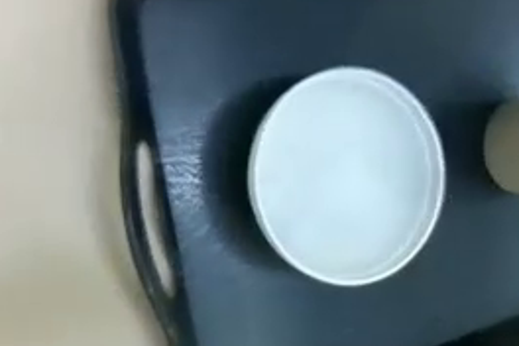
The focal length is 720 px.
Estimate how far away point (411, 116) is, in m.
0.396
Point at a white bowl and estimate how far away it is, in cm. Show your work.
Position in the image: (348, 172)
Endpoints: (275, 249), (419, 105)
Apparent size = √((419 - 275)² + (249 - 105)²) = 204 px
Real size ≈ 11.2 cm
Distance = focal length · real size / apparent size = 720 · 11.2 / 204 = 39.5 cm
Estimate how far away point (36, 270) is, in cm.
34.6
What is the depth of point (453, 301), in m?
0.477
